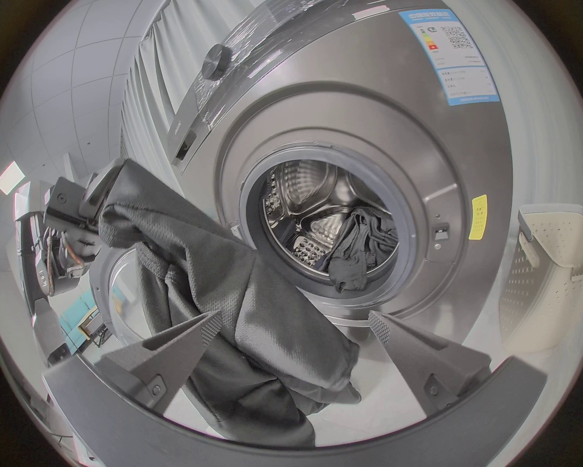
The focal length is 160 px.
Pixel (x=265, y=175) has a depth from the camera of 9.6in.
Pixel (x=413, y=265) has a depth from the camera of 7.2in.
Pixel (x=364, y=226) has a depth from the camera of 14.5in.
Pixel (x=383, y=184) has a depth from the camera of 6.2in.
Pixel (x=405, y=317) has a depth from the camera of 9.1in.
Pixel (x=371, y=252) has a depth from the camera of 14.3in.
